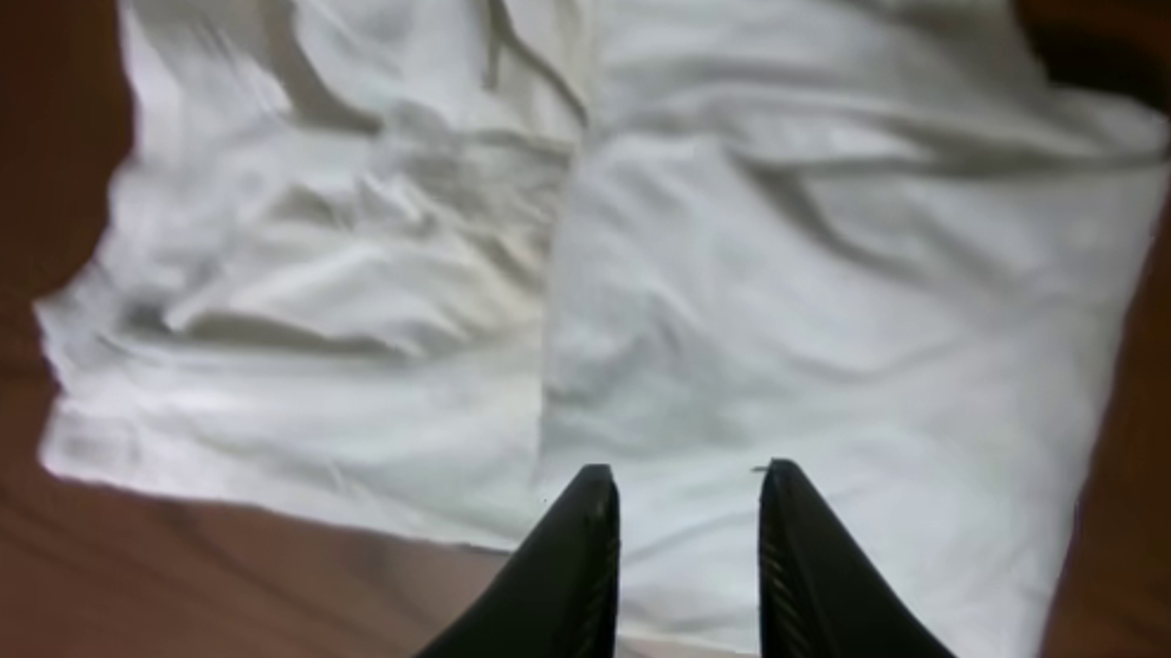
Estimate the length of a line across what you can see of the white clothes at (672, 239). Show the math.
Actual size ≈ 34.9 cm
Endpoints: (112, 196), (1138, 275)
Size in the image = √((1138 - 112)² + (275 - 196)²) = 1029 px
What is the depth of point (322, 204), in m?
0.256
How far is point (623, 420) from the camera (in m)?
0.221
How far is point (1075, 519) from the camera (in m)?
0.244
